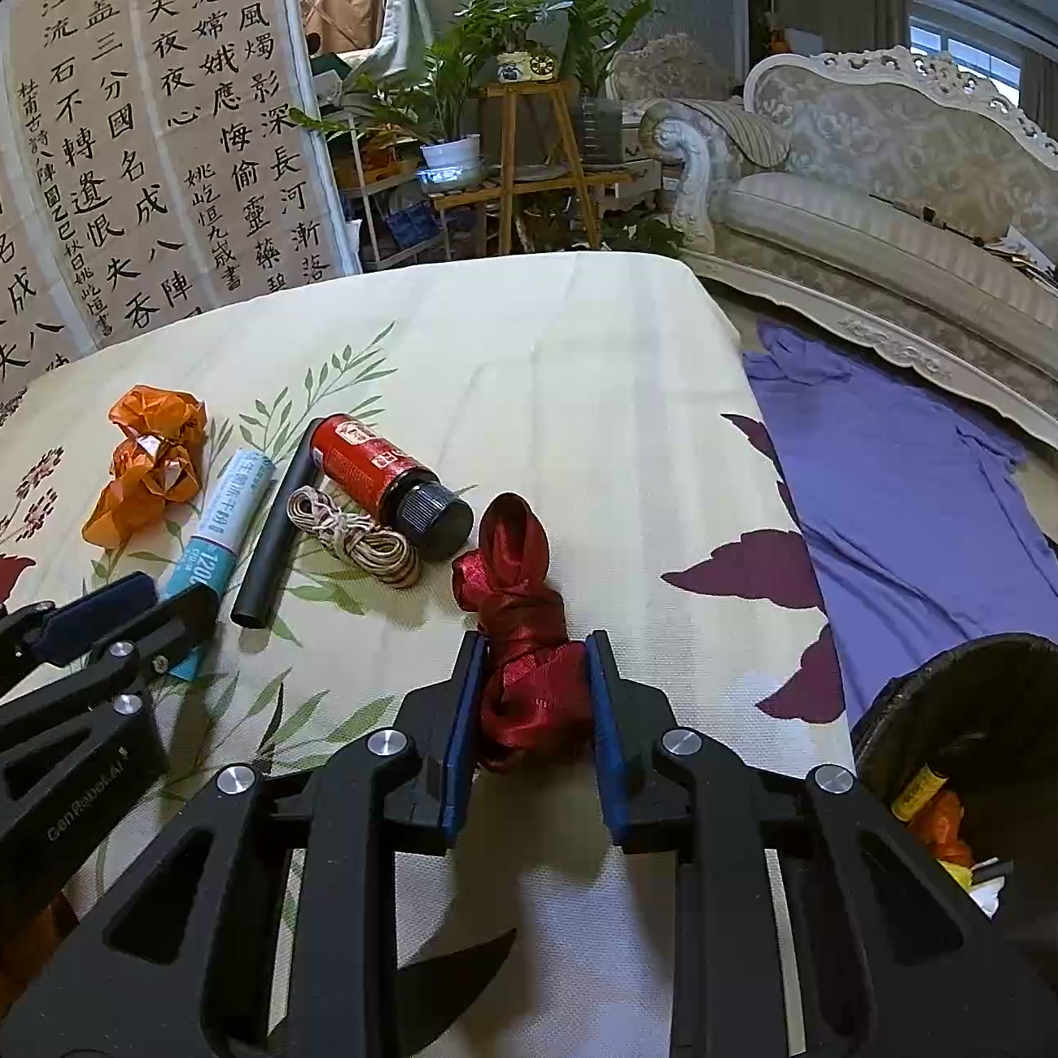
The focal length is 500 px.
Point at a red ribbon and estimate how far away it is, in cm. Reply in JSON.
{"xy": [533, 696], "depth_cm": 9.9}
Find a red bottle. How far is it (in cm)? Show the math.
Location: (388, 483)
Opposite edges: (369, 512), (412, 458)
Apparent span = sqrt((412 - 369)**2 + (512 - 458)**2) = 69 px
Actual span ~ 2.1 cm
Depth = focal length * actual span / apparent span = 500 * 2.1 / 69 = 15.2 cm
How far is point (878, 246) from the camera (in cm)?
96.6
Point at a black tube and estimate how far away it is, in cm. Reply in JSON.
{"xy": [252, 611], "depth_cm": 13.6}
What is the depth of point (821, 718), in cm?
10.6
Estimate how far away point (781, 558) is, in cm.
13.9
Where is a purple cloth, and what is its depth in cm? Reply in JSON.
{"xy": [926, 545], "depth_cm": 83.1}
